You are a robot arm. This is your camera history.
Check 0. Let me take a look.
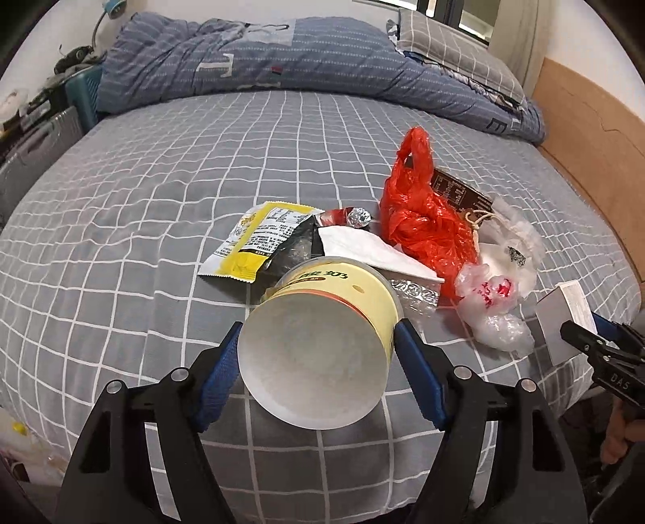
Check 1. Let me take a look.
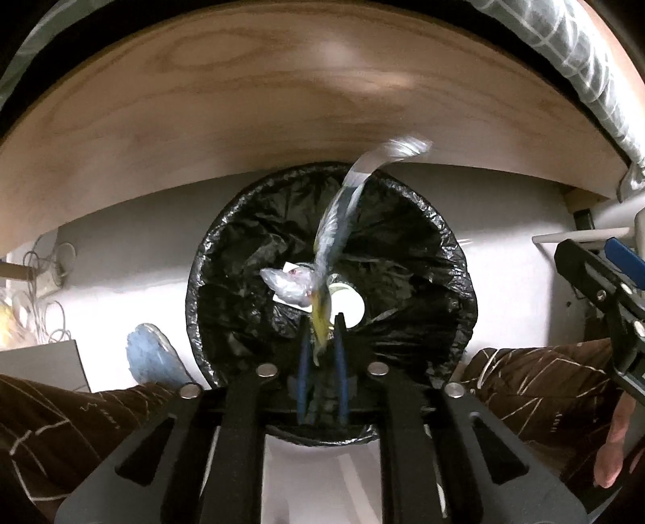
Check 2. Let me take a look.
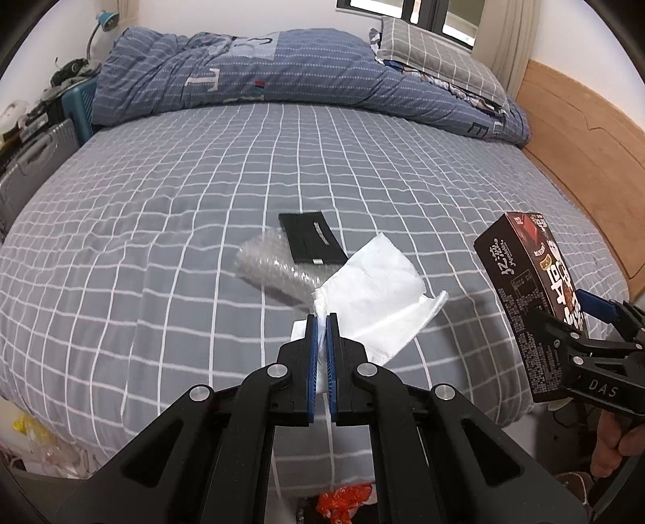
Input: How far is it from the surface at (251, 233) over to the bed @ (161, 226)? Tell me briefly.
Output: Straight line: 137 mm.
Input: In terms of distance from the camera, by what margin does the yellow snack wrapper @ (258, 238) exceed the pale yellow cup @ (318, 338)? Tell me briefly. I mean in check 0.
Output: The yellow snack wrapper @ (258, 238) sits 108 mm further back.
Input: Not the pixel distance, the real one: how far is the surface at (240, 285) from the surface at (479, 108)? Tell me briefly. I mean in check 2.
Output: Best guess: 1173 mm.
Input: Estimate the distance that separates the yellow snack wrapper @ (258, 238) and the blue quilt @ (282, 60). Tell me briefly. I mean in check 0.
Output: It comes to 733 mm.
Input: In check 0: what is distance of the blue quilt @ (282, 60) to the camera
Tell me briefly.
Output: It's 579 mm away.
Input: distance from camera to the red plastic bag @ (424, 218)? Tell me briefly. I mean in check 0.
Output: It's about 218 mm away.
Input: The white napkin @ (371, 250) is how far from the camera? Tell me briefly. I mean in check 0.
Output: Looks like 188 mm.
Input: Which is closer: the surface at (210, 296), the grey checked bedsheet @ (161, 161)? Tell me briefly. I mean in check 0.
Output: the surface at (210, 296)
